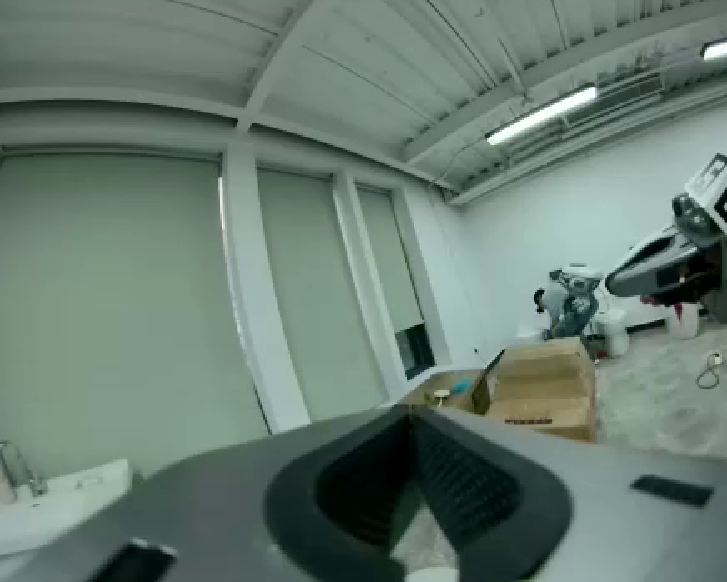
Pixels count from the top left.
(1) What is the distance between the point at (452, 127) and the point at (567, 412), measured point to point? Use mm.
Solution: 2444 mm
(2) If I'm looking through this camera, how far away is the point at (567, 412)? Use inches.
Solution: 35.2 in
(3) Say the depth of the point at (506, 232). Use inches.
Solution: 123.7 in
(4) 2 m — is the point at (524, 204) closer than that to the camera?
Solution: no
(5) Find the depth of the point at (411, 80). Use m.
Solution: 1.612 m
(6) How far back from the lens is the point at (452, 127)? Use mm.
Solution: 2019 mm
